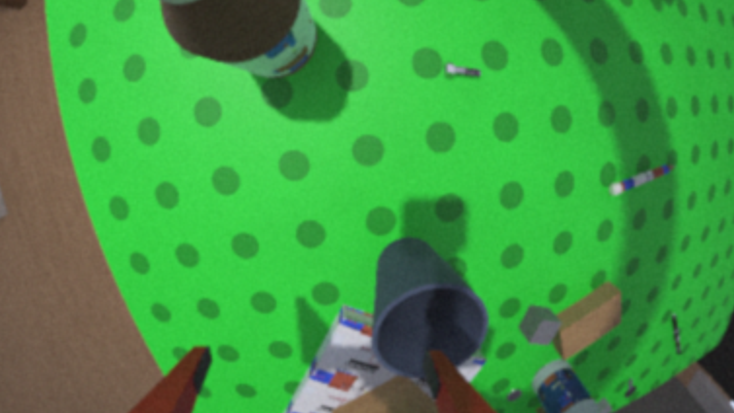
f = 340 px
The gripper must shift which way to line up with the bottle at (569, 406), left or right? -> right
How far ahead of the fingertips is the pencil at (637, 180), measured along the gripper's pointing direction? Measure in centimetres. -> approximately 10.7 centimetres
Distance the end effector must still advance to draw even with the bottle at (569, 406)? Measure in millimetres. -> approximately 55 millimetres
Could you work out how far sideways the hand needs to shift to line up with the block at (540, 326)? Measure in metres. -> 0.193 metres to the right
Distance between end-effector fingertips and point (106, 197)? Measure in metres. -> approximately 0.237 metres
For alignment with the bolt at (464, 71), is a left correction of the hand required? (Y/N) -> N
